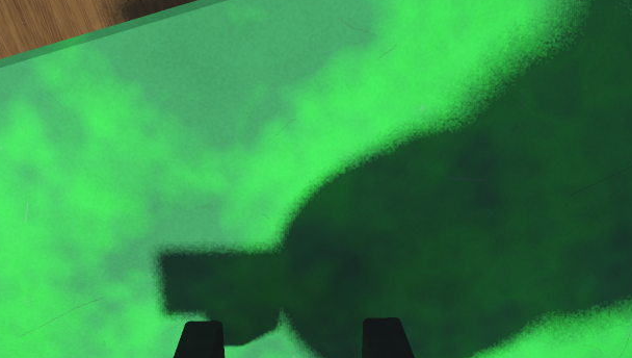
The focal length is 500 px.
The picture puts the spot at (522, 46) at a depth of twelve centimetres.
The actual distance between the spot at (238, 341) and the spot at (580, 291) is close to ten centimetres.
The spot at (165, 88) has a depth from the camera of twelve centimetres.
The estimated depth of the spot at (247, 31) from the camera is twelve centimetres.
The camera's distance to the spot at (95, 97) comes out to twelve centimetres.
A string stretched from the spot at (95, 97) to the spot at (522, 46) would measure ten centimetres.
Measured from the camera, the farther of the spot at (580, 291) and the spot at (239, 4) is the spot at (580, 291).
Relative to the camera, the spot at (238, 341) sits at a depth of fourteen centimetres.
